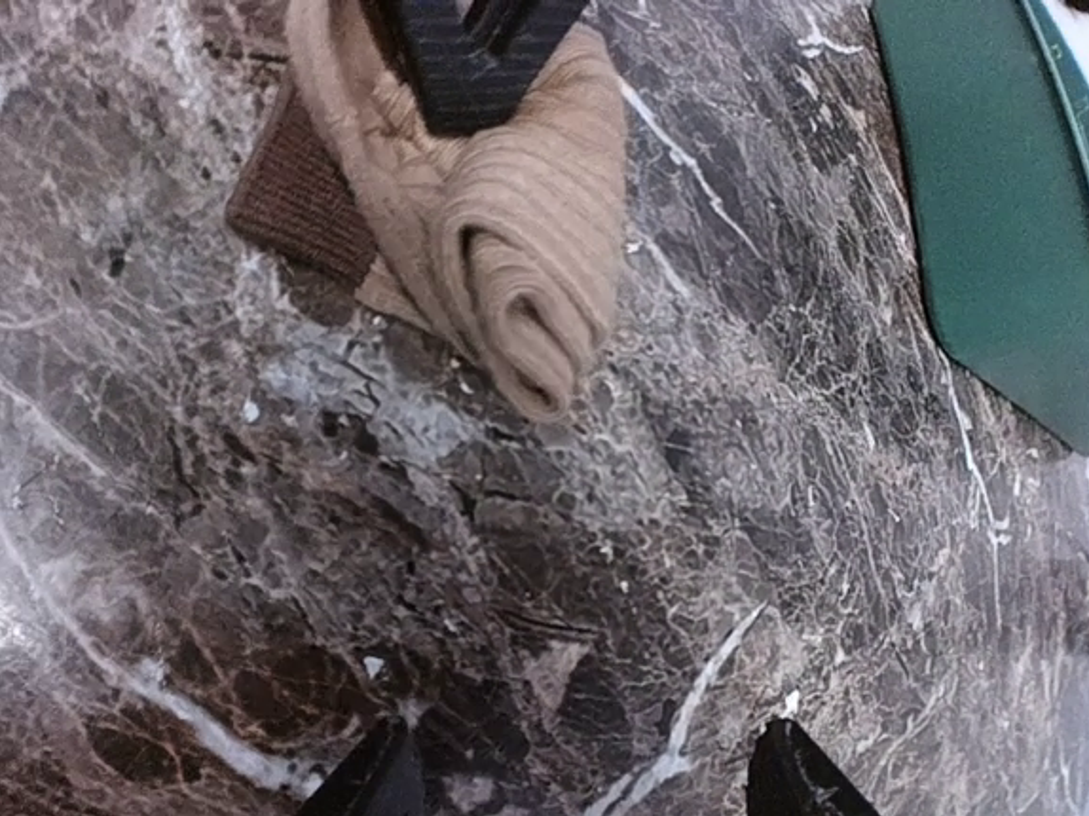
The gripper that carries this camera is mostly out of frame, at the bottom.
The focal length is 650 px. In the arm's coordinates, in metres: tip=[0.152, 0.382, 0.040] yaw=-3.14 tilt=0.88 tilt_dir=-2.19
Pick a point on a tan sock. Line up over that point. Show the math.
Tan sock: pixel (505, 228)
Spot straight below the gripper: (500, 752)
Gap right in the image ≈ -0.023 m
Gap up in the image ≈ 0.081 m
Image right, in the arm's axes = (cos(yaw), sin(yaw)) = (cos(-3.14), sin(-3.14)) = (-1.000, -0.002)
Image up, in the arm's axes = (-sin(yaw), cos(yaw)) = (0.002, -1.000)
Move = gap right * image right + gap up * image up = -0.023 * (-1.000, -0.002) + 0.081 * (0.002, -1.000) = (0.023, -0.081) m
New position = tip + move = (0.152, 0.382) + (0.023, -0.081) = (0.175, 0.301) m
Distance to move = sqrt(0.023^2 + (-0.081)^2) = 0.084 m
Lined up before moving (within 0.02 m)? 0.084 >= 0.02, so no
